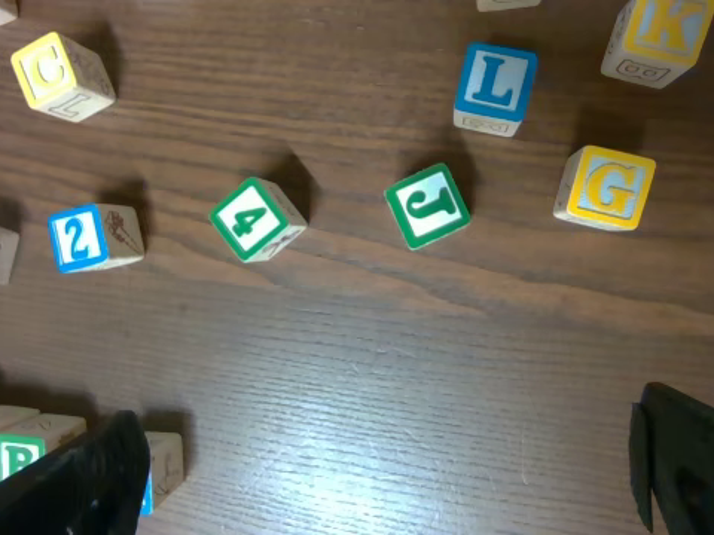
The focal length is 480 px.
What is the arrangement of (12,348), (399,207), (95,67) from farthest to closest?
(12,348) → (95,67) → (399,207)

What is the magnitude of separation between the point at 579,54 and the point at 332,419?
0.224 metres

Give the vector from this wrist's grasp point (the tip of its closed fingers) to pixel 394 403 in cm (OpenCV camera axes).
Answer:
(1.6, 3.7, 15.7)

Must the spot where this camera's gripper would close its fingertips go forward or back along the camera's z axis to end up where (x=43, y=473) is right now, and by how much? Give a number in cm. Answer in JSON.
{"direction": "back", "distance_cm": 2.7}

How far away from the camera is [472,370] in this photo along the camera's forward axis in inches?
9.62

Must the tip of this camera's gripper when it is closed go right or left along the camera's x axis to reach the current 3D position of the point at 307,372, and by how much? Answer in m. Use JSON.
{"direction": "left", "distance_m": 0.030}

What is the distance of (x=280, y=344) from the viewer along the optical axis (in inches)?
10.32

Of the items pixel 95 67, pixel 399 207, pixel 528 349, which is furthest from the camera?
pixel 95 67

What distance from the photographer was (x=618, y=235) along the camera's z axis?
23.0 cm

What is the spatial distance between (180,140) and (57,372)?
6.07 inches

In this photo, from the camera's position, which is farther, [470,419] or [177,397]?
[177,397]

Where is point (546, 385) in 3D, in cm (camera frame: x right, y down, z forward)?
(9.5, 5.9, 23.8)

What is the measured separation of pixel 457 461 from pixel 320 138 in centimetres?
18.2

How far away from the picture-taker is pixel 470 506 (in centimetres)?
24.7

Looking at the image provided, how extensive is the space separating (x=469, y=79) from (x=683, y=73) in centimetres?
9.2

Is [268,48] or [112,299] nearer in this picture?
[268,48]

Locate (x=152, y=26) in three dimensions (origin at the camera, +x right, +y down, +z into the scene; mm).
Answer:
(-112, -133, 267)

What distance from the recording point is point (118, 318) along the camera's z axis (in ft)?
0.915

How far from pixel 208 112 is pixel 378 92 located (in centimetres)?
9.3

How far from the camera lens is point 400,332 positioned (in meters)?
0.250

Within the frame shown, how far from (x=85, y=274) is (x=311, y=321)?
13.6 centimetres

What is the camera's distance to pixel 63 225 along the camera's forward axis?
248 mm

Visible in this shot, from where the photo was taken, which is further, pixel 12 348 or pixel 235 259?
pixel 12 348

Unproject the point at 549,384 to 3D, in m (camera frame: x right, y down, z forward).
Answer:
(0.097, 0.059, 0.238)

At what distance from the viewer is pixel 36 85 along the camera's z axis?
0.247 meters

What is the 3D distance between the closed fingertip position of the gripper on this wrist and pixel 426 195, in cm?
14.0

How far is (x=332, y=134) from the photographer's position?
0.829 feet
